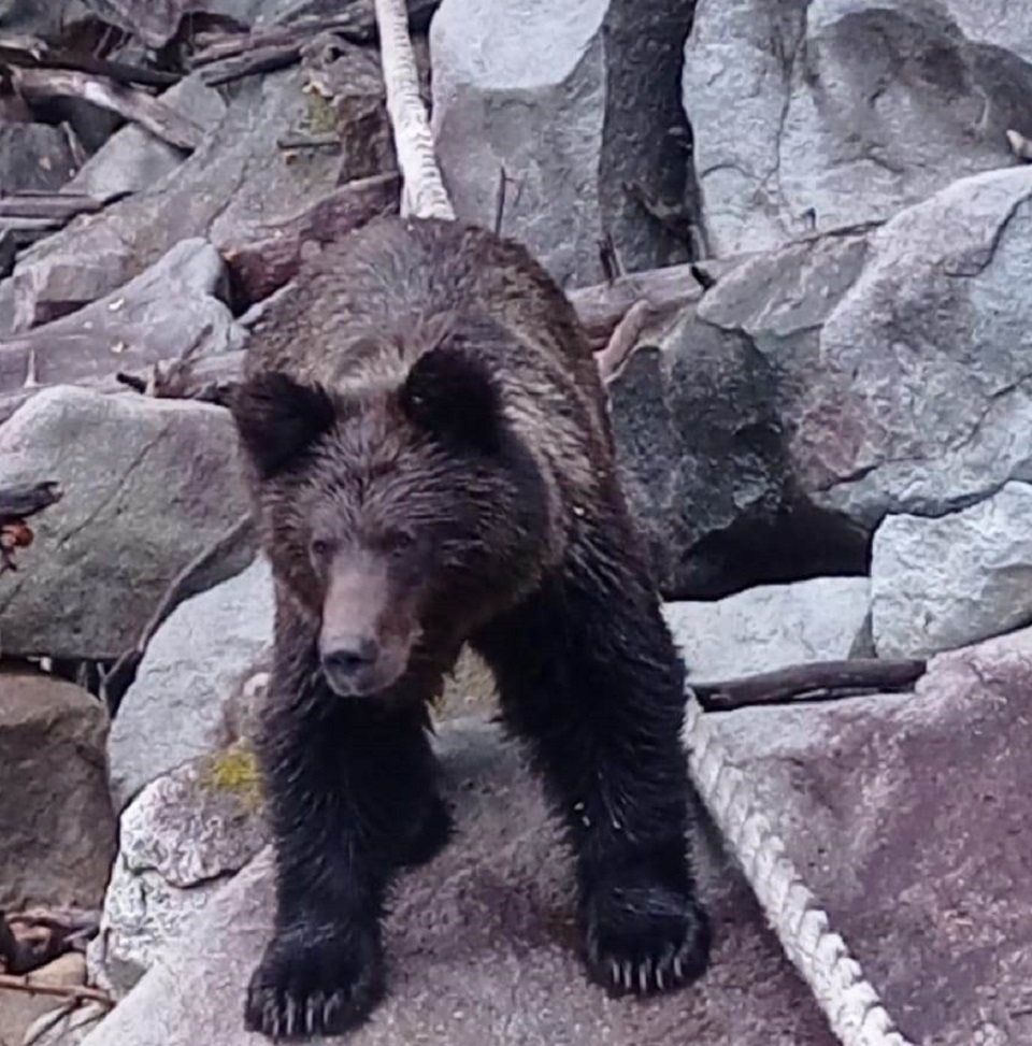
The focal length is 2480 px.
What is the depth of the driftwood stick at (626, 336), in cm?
690.6
